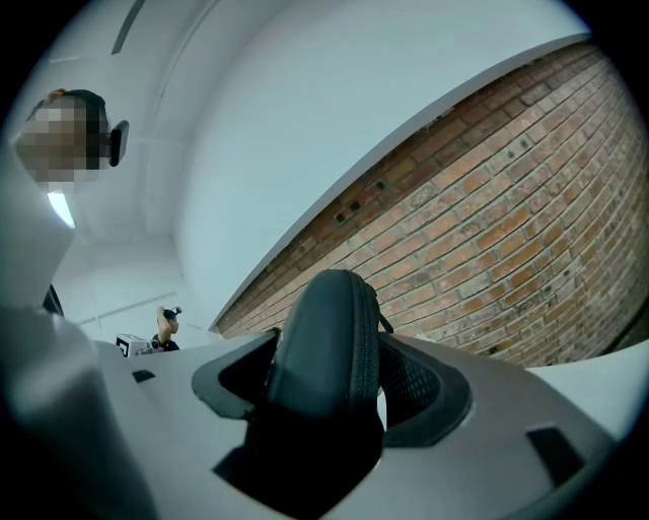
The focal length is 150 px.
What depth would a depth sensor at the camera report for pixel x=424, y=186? 16.8 inches
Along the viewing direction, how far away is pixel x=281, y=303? 35.8 inches
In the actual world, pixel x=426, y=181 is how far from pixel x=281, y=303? 37.0 inches
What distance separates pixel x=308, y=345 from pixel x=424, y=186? 22.3 inches
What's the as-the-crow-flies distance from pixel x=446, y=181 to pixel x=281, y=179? 23.2 inches
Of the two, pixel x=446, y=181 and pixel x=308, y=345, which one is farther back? pixel x=446, y=181
